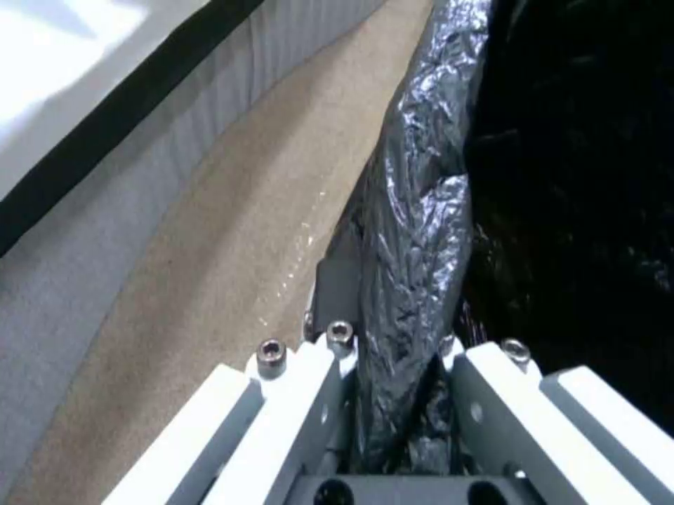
- The floor located at (232, 238) is how far from the camera?
- Close to 54.5 centimetres.
- How far does the camera sit from the surface at (22, 267)?
- 31.7 centimetres or so.
- What depth would a depth sensor at the camera report for the surface at (180, 88)?
- Its depth is about 48.4 centimetres.
- Depth reading at the surface at (328, 77)?
- Roughly 76.6 centimetres.
- Which of these is closer to the viewer: the surface at (19, 158) or the surface at (290, 159)?
- The closer one is the surface at (19, 158).
- How far is the floor located at (232, 238) located from the surface at (112, 419)?
- Somewhere around 24.1 centimetres.
